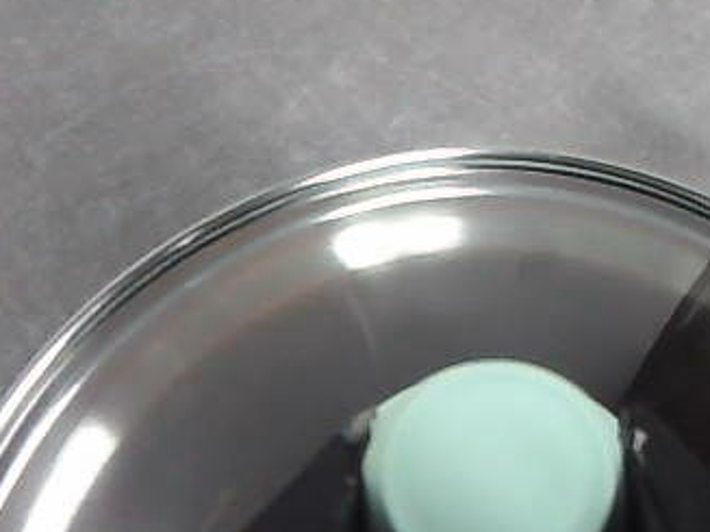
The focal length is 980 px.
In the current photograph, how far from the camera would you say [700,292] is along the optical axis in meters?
0.17

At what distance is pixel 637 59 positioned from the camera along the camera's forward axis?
15.07 inches

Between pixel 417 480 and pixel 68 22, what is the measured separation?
36.2cm

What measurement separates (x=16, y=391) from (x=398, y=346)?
0.06 meters

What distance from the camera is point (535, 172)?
0.579 ft

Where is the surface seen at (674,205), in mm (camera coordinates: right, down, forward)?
(56, -11, 169)

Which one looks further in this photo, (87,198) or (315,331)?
(87,198)

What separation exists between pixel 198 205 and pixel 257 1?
10.6cm

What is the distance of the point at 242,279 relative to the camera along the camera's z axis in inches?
6.99

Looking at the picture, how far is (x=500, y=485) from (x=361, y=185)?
8.8cm

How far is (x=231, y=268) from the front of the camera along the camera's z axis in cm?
17.7

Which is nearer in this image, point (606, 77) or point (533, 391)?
point (533, 391)

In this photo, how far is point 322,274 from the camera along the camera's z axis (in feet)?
0.59

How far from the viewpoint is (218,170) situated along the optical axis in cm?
37.1

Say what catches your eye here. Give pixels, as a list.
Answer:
- glass [222, 409]

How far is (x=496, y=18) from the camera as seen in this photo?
1.317 ft

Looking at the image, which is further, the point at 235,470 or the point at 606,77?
the point at 606,77

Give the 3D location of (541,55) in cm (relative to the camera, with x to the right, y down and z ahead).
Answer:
(7.5, -8.5, 38.9)
